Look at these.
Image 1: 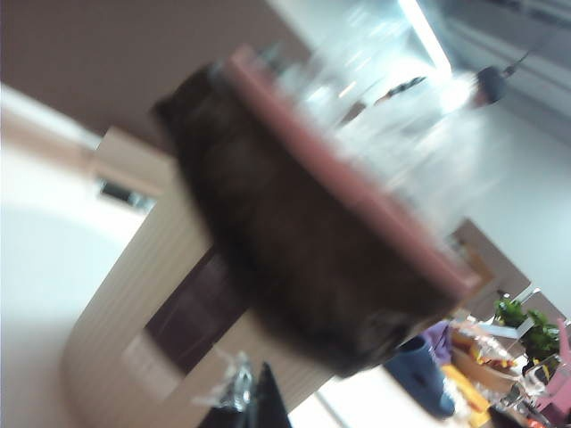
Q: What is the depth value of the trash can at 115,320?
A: 297 millimeters
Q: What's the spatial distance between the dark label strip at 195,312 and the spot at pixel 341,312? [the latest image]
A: 94 millimeters
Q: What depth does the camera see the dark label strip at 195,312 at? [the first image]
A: 263 millimeters
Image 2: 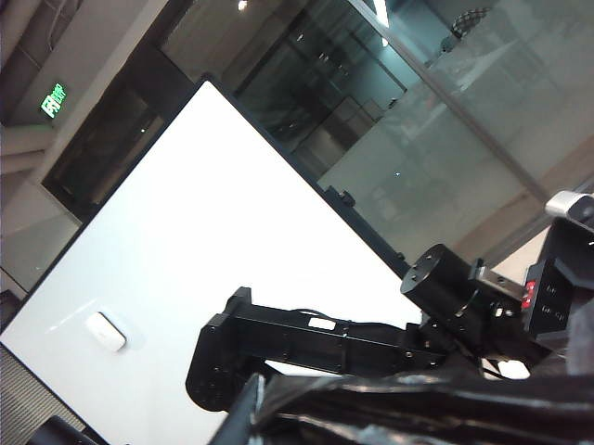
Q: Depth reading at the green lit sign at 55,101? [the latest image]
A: 2869 millimeters
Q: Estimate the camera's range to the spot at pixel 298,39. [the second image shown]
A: 2925 millimeters
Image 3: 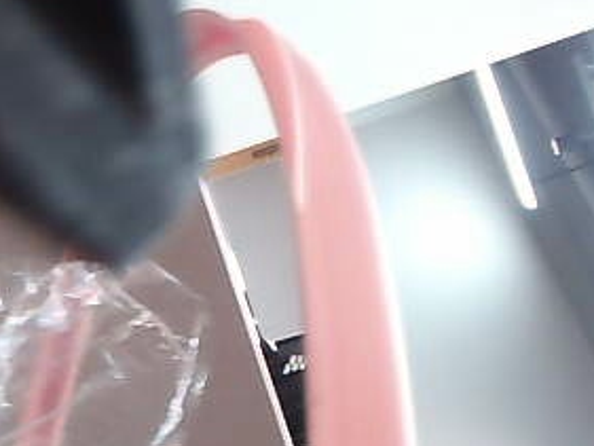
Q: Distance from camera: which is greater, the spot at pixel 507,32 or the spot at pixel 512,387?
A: The spot at pixel 512,387
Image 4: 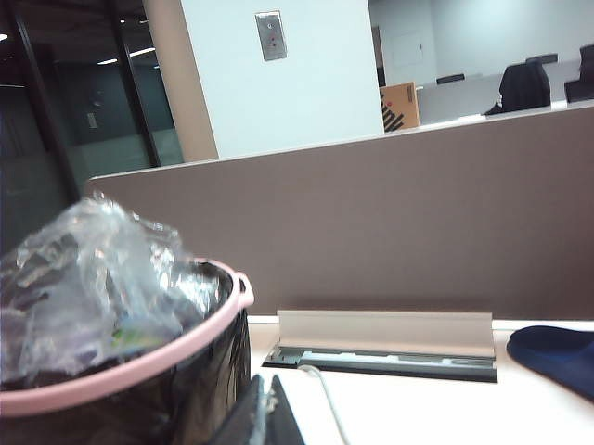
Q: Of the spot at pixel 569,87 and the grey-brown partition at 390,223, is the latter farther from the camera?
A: No
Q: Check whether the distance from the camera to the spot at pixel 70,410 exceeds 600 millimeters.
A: No
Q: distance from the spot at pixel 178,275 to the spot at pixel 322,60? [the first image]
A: 198 millimeters
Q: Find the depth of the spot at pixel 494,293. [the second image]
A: 318 millimeters
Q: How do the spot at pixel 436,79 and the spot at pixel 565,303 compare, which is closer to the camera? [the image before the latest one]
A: The spot at pixel 436,79
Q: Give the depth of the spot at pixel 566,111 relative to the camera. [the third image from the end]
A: 2538 millimeters
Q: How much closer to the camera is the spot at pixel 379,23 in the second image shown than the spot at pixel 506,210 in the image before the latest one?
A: 3438 millimeters
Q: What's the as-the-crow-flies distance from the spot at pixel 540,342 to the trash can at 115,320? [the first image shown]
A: 1549 millimeters
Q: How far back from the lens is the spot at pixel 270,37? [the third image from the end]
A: 2975 millimeters
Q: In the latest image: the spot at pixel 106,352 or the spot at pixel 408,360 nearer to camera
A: The spot at pixel 106,352
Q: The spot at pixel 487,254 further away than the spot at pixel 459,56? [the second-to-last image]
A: Yes
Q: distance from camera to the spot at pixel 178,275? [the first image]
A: 267 millimeters
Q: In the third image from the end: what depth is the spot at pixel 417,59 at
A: 2730 millimeters
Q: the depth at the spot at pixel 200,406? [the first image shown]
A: 282 millimeters
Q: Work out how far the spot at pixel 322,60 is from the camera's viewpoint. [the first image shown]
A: 322 millimeters
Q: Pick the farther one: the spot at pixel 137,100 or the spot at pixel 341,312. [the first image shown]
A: The spot at pixel 137,100
